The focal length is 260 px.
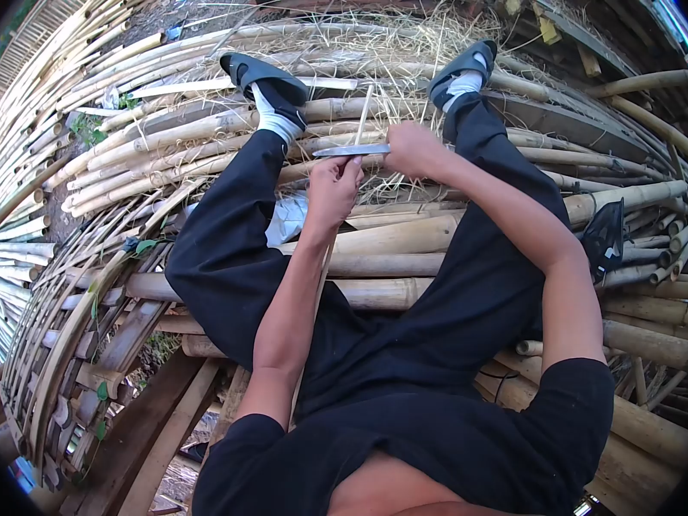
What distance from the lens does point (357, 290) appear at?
45.1 cm

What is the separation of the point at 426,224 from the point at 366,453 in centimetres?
41.7

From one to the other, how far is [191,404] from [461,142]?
0.811 metres

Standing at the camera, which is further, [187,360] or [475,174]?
[187,360]

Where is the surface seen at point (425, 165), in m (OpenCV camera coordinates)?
(0.113, -0.128, 0.340)

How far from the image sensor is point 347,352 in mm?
424

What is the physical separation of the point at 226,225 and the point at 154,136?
555mm

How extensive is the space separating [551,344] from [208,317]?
456 millimetres

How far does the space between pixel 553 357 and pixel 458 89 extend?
595 millimetres

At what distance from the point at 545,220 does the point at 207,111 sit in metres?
0.877

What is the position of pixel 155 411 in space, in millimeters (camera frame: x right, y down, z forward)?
(-456, 376, 433)

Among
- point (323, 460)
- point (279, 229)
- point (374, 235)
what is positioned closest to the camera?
point (323, 460)

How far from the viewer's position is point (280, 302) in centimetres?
34.8

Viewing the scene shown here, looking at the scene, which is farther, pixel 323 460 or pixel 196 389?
pixel 196 389

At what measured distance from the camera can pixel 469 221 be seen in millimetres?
425

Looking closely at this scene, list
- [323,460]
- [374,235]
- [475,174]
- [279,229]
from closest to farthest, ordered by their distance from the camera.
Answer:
[323,460]
[475,174]
[374,235]
[279,229]

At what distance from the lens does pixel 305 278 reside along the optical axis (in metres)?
0.345

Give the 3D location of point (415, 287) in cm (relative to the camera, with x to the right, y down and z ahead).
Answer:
(12.8, 5.4, 45.9)

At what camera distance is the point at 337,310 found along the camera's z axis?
1.433 feet

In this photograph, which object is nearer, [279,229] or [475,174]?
[475,174]

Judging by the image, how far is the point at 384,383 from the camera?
402 millimetres

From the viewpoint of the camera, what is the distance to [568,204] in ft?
1.520

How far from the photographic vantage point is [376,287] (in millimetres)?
455
